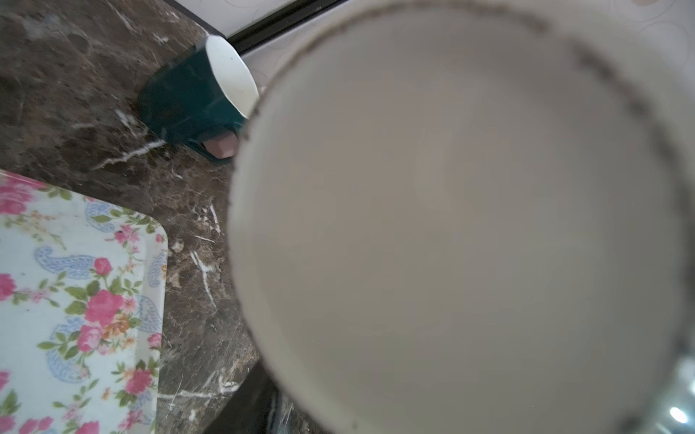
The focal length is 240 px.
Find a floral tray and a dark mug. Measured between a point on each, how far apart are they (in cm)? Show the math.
Floral tray: pixel (83, 252), depth ≈ 19.0 cm
Dark mug: pixel (199, 97), depth ≈ 24.3 cm
Difference in the image plane ≈ 15.0 cm
Depth difference = 24.3 - 19.0 = 5.3 cm
Straight-line distance = √(difference in the image plane² + depth difference²) = √(15.0² + 5.3²) = 15.9 cm
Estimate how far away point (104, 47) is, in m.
0.252
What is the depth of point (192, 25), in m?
0.402
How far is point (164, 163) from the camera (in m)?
0.285
